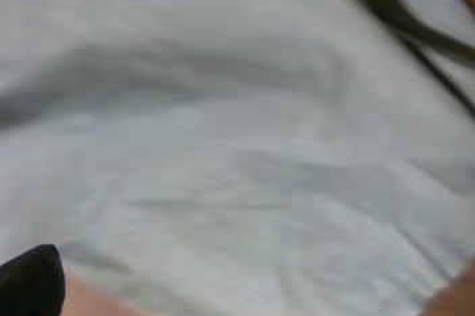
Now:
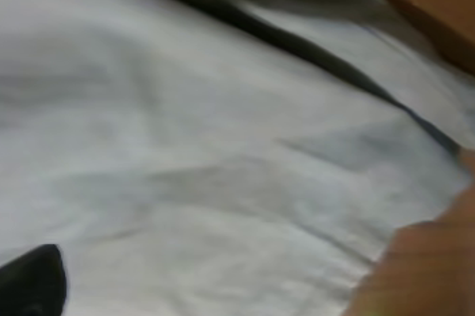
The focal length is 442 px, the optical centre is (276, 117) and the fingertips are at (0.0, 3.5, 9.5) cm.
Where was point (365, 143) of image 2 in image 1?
[474, 174]
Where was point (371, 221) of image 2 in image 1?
[458, 241]
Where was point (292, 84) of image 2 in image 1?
[437, 116]
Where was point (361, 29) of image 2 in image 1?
out of view
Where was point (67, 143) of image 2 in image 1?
[254, 124]
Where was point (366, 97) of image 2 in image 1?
out of view
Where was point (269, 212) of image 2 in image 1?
[381, 215]
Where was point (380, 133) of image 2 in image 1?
out of view
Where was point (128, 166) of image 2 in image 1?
[290, 152]
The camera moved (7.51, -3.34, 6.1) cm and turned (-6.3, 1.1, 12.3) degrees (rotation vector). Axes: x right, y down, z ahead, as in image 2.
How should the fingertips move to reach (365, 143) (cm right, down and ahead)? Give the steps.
Same point in image 1: (474, 174)
Lens distortion: small
With the camera's turn undone = (474, 174) rotated by (6.3, -1.1, -12.3) degrees = (466, 83)
Shift in x = 466 - 365 = 101 px
Pixels from centre = 466 - 276 = 190 px
Depth = (focal length · move right - pixels from centre · move ahead) / shift = (442 · 7.51 - 190 · 6.1) / 101 = (3319.42 - 1159) / 101 = 2160.42 / 101 = 21.4 cm
Right of the camera = (x - centre x) · depth / focal length = (365 - 276) · 21.4 / 442 = 4.3 cm
Down from the camera = (y - centre y) · depth / focal length = (143 - 117) · 21.4 / 442 = 1.3 cm
From the fingertips = (right, down, depth) - fingertips = (4.3, 1.3, 21.4) - (0.0, 3.5, 9.5) = (4.3, -2.2, 11.9) cm
Would the fingertips close on that exact spot? no
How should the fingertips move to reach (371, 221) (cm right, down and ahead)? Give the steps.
Same point in image 1: (458, 241)
Lens distortion: small
With the camera's turn undone = (458, 241) rotated by (6.3, -1.1, -12.3) degrees = (461, 150)
Shift in x = 461 - 371 = 90 px
Pixels from centre = 461 - 276 = 185 px
Depth = (focal length · move right - pixels from centre · move ahead) / shift = (442 · 7.51 - 185 · 6.1) / 90 = (3319.42 - 1128.5) / 90 = 2190.92 / 90 = 24.3 cm
Right of the camera = (x - centre x) · depth / focal length = (371 - 276) · 24.3 / 442 = 5.2 cm
Down from the camera = (y - centre y) · depth / focal length = (221 - 117) · 24.3 / 442 = 5.7 cm
From the fingertips = (right, down, depth) - fingertips = (5.2, 5.7, 24.3) - (0.0, 3.5, 9.5) = (5.2, 2.2, 14.8) cm
Would the fingertips close on that exact spot? no
